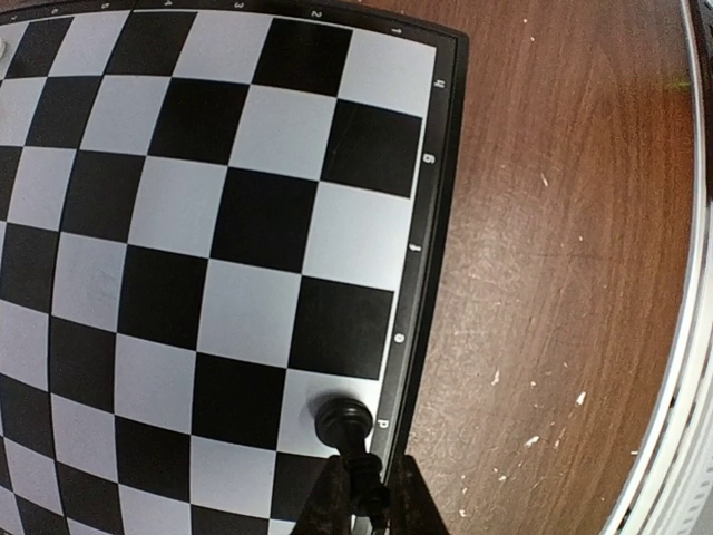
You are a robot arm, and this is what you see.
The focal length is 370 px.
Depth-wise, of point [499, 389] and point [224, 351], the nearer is point [224, 351].
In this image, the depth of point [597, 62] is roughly 0.157 meters.
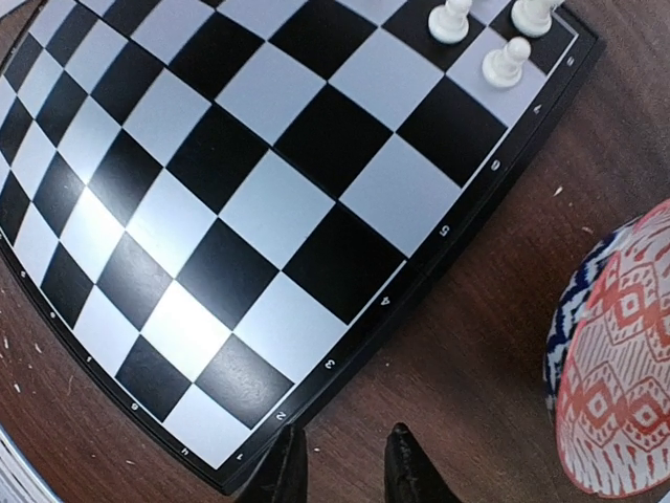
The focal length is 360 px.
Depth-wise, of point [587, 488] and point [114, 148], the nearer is point [587, 488].
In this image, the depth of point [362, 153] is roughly 0.123 meters.
